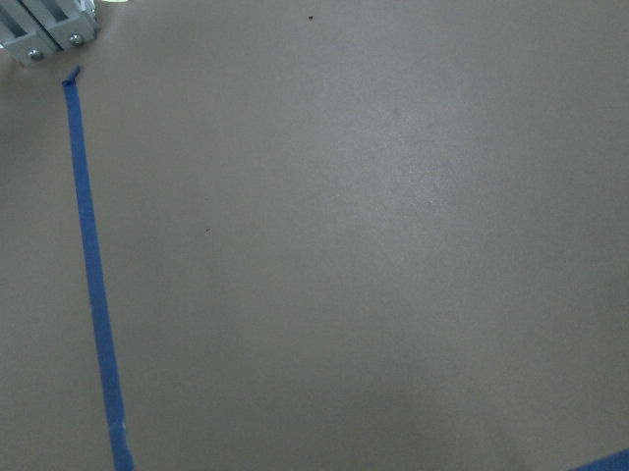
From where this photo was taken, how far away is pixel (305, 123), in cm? 30.1
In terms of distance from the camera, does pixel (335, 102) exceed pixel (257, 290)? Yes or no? yes
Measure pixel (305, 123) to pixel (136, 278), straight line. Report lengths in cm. 14.5
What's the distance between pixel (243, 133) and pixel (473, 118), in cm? 14.9
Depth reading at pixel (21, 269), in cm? 28.8
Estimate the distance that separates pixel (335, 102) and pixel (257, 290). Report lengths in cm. 13.6
